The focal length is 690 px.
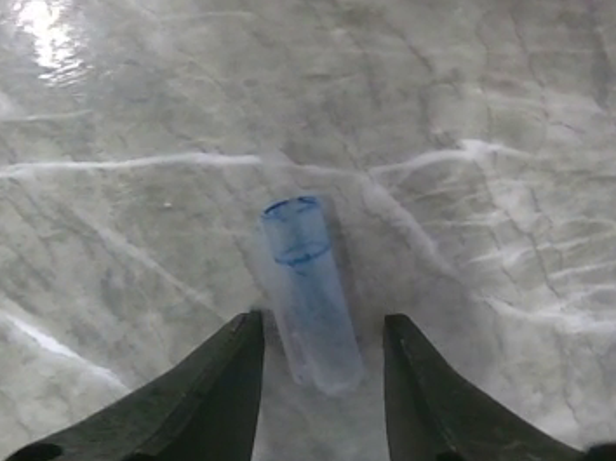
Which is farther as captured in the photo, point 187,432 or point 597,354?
point 597,354

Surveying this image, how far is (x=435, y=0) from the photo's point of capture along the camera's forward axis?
13.2cm

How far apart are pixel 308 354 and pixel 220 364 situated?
0.045m

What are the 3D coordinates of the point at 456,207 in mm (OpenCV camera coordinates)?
(32, -5, 144)

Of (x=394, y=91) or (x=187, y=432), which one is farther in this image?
(x=394, y=91)

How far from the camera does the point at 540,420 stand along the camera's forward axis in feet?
0.524

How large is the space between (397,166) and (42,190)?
73mm

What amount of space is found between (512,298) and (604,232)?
0.97 inches

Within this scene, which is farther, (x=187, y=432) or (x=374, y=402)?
(x=374, y=402)

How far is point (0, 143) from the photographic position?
141mm

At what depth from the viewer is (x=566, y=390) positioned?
157mm

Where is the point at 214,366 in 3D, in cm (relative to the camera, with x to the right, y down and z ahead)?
(-1.5, 2.2, 11.1)

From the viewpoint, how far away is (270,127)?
0.458 feet

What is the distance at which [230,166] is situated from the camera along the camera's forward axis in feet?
0.465

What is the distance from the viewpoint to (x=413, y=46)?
0.135 metres

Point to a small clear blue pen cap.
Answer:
(310,291)

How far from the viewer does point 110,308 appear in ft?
0.496

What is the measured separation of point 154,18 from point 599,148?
94mm
